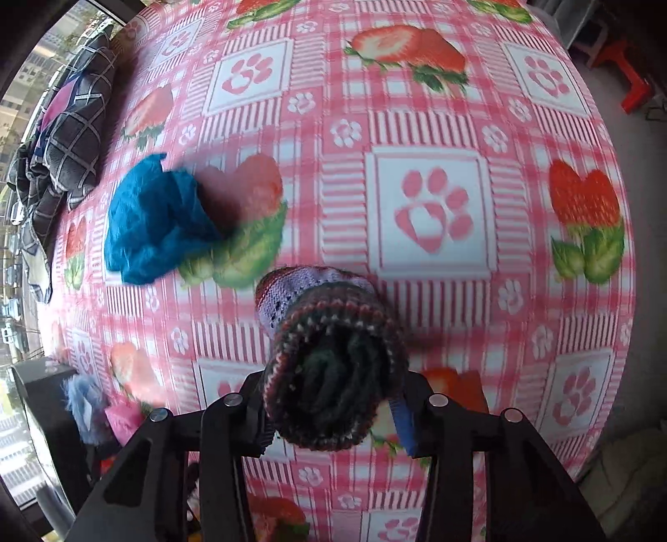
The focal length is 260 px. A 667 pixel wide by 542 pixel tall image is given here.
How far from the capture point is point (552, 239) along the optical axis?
0.114m

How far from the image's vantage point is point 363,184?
13.2 cm

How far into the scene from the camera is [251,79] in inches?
5.49

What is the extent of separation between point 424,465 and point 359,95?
0.243 m

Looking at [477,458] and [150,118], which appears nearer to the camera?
[477,458]

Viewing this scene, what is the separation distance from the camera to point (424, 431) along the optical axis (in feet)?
0.218

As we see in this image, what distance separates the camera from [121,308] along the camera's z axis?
166 millimetres

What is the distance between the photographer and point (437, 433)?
0.209 feet

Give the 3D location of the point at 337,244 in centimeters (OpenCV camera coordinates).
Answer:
(0.1, -2.2, 13.6)

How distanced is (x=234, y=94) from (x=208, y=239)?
0.388 feet

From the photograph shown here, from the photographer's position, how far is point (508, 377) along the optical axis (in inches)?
4.85

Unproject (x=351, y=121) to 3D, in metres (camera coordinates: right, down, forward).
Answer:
(0.009, -0.098, 0.131)

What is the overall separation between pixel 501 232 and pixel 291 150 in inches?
5.15

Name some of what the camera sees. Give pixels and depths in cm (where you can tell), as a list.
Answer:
- blue cloth (154,220): 10.4 cm
- checked grey fabric (70,129)
- black box (45,400)
- rolled knitted sock (333,362): 6.7 cm

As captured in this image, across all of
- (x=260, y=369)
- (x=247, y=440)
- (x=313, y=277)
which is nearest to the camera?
(x=247, y=440)

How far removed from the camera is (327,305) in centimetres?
6.5

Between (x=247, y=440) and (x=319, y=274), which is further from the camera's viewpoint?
(x=319, y=274)

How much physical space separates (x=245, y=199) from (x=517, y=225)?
6.37 inches
